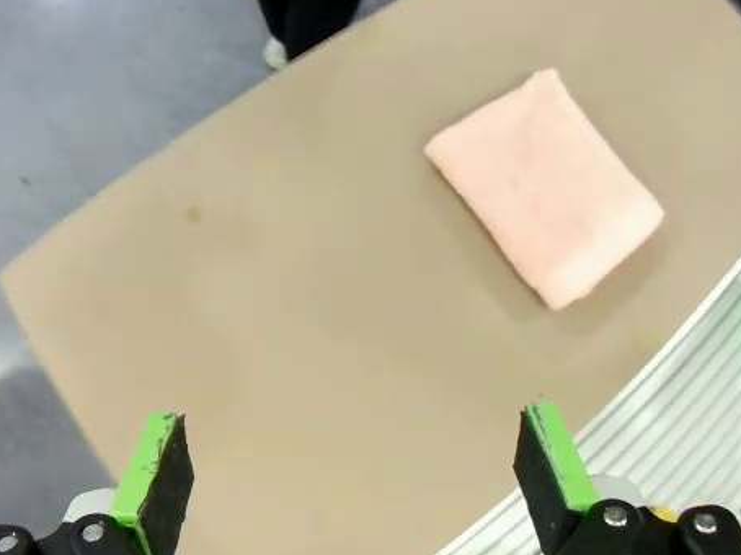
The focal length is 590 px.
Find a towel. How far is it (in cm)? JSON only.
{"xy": [559, 199], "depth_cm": 66.6}
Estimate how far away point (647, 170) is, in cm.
75.0
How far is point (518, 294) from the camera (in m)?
0.698
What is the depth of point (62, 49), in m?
1.753
